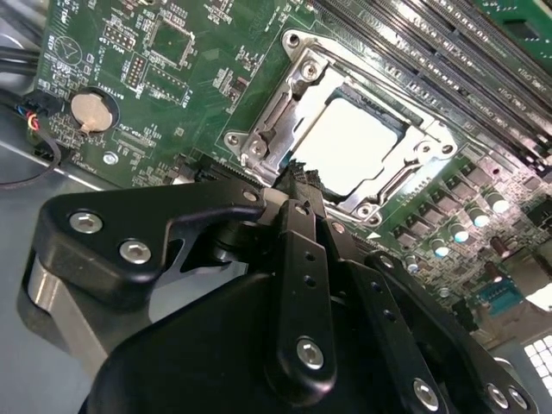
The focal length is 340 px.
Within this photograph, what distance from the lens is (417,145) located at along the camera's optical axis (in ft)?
0.547

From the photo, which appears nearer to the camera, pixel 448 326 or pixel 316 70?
pixel 448 326

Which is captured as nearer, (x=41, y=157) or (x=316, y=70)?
(x=316, y=70)

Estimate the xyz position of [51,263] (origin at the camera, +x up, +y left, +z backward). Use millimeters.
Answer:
(-11, 44, -67)

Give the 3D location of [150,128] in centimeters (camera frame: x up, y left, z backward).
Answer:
(3.9, 6.4, -17.6)

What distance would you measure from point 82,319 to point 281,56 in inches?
5.11

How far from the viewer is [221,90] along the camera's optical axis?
16.2cm

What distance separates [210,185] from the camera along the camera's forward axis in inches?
4.16

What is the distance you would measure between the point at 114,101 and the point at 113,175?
45 millimetres

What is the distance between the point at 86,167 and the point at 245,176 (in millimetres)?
90

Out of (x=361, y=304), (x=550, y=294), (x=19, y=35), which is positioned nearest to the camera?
(x=361, y=304)

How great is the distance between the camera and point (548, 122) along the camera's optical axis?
158 millimetres

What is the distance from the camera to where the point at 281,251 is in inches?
3.64

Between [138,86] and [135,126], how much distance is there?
0.069ft

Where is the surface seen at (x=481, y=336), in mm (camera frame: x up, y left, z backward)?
(-86, -136, -222)

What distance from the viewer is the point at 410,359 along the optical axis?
0.072 metres

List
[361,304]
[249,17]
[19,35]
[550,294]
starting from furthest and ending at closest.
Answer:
1. [550,294]
2. [19,35]
3. [249,17]
4. [361,304]

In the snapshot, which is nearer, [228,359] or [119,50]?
[228,359]

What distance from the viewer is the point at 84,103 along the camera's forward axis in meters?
0.163

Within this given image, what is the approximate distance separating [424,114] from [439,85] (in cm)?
1.5

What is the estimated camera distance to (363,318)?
0.269 feet

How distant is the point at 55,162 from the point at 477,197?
0.735ft

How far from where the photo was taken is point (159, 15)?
14.4 centimetres
